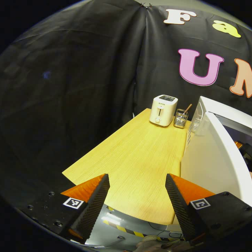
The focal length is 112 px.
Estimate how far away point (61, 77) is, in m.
0.336
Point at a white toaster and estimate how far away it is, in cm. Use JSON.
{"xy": [162, 110], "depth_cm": 58.2}
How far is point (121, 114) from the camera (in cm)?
87.5
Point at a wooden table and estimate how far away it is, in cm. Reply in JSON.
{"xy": [132, 157], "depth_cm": 39.7}
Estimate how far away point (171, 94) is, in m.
0.776
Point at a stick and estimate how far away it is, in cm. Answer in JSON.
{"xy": [187, 109], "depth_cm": 67.5}
